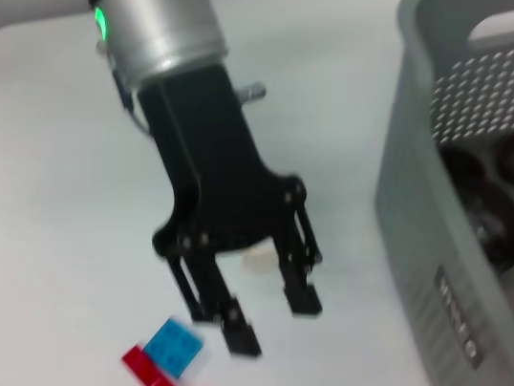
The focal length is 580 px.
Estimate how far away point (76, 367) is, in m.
0.420
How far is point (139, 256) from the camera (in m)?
0.467
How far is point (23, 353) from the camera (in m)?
0.429
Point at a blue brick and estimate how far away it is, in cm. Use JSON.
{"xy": [174, 346], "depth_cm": 41.2}
